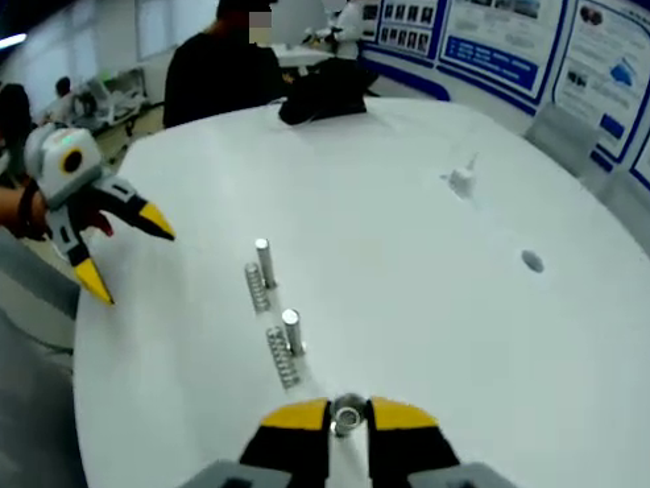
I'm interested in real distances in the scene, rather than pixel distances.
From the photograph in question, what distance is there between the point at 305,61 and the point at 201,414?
213.5cm

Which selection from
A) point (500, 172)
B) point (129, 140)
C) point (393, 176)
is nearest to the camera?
point (393, 176)

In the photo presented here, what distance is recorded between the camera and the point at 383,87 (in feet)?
10.392

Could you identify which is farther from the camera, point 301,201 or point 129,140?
point 129,140

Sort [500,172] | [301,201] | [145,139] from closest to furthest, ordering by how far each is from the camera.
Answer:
1. [301,201]
2. [500,172]
3. [145,139]

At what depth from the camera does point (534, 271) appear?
11.82 inches

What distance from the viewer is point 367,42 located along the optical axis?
3093 mm

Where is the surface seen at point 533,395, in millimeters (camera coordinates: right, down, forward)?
(202, 144, 184)

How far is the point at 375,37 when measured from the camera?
9.519 ft

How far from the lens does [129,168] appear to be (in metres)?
0.468

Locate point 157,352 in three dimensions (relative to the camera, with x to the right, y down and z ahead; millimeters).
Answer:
(-161, 97, 213)

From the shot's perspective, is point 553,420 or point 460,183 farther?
point 460,183

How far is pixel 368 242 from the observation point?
32.2 cm

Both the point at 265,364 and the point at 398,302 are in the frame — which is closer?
the point at 265,364

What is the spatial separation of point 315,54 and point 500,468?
2.256m

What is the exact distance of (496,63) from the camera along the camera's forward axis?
158.4cm

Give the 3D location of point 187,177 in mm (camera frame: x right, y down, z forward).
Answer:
(-234, -116, 424)

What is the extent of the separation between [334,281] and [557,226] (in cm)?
43.8

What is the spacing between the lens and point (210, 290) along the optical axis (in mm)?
266

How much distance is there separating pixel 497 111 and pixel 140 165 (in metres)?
2.400

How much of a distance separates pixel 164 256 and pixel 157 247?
24 millimetres

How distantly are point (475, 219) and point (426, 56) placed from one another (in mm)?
2826

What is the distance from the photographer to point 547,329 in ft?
0.774
